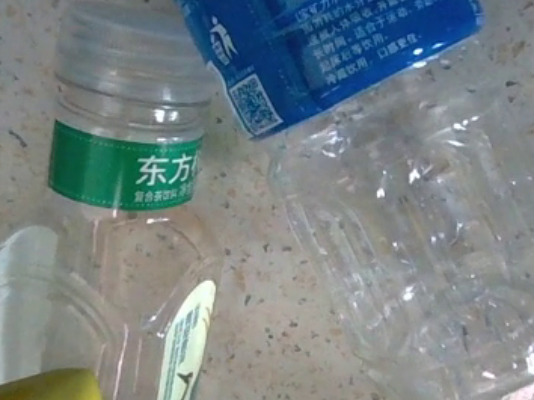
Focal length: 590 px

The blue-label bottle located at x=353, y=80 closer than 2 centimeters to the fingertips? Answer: no
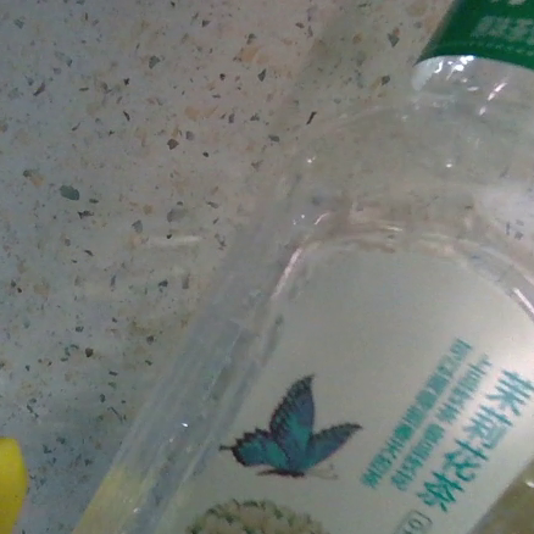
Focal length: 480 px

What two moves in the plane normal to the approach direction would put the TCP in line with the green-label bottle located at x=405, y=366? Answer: Approximately 2 centimeters to the right and 4 centimeters up.
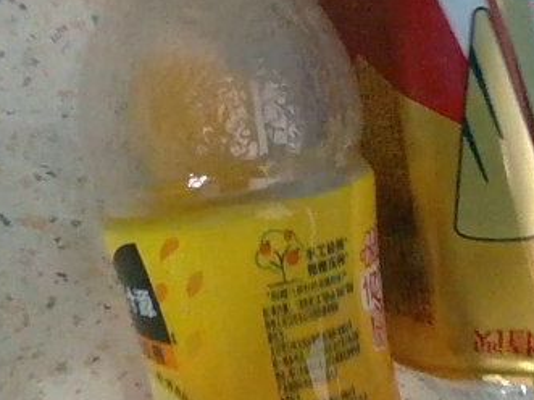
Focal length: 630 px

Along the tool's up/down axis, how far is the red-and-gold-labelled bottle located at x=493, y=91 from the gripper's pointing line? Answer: Jog 2 centimeters up.
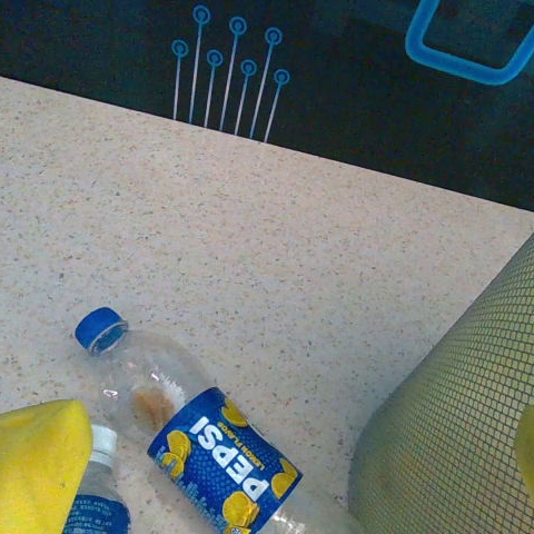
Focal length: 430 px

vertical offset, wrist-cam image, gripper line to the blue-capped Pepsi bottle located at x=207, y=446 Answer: You need 13 centimeters down.
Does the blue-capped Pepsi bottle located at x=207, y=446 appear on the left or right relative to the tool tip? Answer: Should be left.
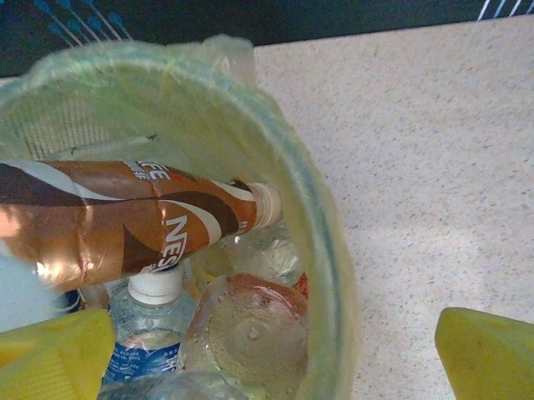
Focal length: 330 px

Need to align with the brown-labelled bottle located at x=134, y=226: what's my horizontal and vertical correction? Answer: 6 centimeters to the left and 0 centimeters up should do it.
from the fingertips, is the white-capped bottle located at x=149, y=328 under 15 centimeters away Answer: yes
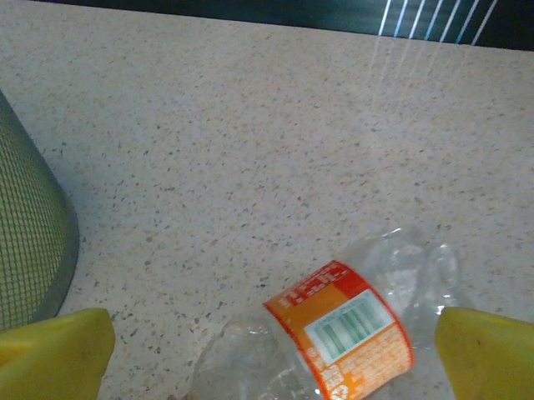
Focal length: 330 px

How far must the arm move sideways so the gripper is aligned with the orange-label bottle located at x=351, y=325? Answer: Looks like 3 centimeters to the right.
